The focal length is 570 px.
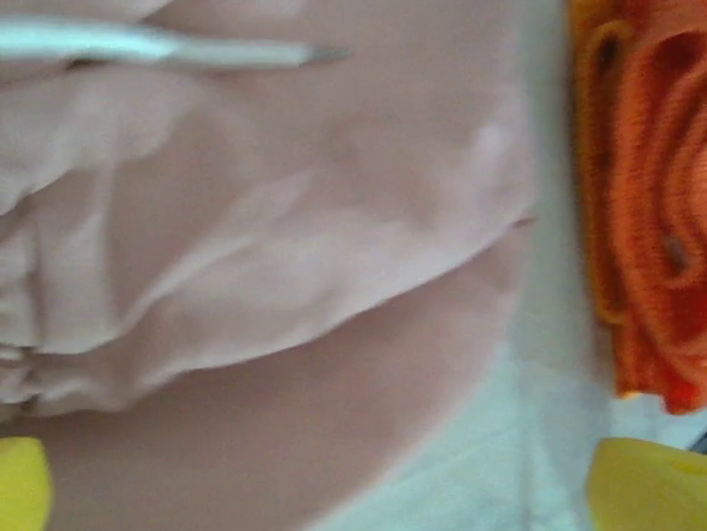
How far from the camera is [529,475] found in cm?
29.4

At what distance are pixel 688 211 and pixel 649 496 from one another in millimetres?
265

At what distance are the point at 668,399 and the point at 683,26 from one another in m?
0.196

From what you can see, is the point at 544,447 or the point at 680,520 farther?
the point at 544,447

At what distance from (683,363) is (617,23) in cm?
18.7

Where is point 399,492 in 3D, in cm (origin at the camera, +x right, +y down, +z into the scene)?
(1.7, 8.7, 22.1)

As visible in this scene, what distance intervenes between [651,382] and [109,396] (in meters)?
0.305

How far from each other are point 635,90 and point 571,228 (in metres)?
0.080

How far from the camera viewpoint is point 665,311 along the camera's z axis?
31.5 centimetres

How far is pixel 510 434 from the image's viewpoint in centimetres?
28.2

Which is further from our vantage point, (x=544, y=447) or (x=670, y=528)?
(x=544, y=447)

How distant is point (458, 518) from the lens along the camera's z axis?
0.817 ft

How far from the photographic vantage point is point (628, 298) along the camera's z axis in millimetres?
325

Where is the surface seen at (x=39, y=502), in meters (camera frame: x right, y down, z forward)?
(-0.051, 0.039, 0.089)

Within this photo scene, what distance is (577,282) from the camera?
33.8cm

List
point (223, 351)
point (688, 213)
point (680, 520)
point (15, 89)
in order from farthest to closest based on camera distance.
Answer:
point (688, 213) > point (223, 351) > point (15, 89) > point (680, 520)

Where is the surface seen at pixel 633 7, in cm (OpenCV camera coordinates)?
(15.6, -14.4, 32.3)

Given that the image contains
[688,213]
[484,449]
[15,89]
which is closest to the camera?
[15,89]

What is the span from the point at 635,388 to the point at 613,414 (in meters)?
0.037

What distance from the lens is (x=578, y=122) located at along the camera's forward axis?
344 millimetres

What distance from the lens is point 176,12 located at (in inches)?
5.79

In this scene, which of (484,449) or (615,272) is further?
(615,272)

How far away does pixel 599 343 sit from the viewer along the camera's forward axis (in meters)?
0.358
